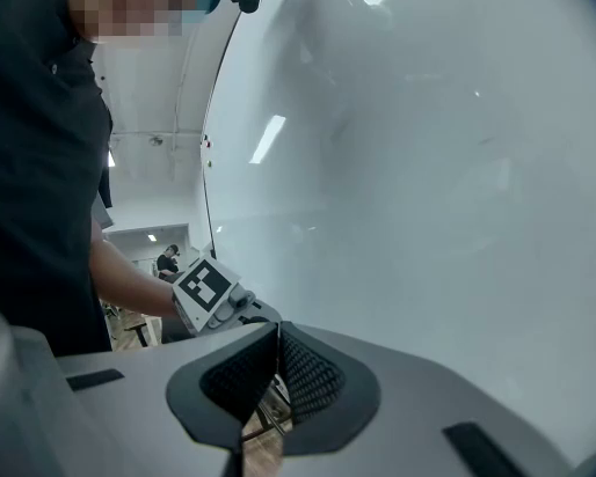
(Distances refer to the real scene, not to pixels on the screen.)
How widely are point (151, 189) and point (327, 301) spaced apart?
4.153 metres

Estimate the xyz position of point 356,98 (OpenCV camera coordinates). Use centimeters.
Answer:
(4.9, -11.2, 11.7)

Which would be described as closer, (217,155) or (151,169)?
(217,155)

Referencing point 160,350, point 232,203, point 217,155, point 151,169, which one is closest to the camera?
point 160,350

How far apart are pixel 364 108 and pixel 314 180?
80mm

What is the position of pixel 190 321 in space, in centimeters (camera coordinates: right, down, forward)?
(-11.9, 9.4, 16.5)

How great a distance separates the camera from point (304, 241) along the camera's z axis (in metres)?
0.202

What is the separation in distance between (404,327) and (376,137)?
0.143 meters

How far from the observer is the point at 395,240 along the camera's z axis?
0.117 m

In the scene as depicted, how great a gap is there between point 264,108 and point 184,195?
3.922 meters

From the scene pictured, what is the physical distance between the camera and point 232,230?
43.5 cm

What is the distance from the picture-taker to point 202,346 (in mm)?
66

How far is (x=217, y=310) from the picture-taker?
19.5cm

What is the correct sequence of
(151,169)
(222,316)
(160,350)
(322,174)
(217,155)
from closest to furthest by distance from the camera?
(160,350) → (322,174) → (222,316) → (217,155) → (151,169)

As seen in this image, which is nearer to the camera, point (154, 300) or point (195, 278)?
point (195, 278)

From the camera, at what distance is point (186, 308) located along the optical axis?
0.165 m

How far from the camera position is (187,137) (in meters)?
2.024

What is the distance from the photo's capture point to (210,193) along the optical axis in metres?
0.647

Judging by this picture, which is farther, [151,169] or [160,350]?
[151,169]

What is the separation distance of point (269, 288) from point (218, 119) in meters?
0.517

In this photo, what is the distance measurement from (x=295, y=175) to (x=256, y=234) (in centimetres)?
14.7

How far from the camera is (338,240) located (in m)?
0.161

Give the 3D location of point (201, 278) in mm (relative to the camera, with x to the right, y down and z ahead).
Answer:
(-116, 48, 189)
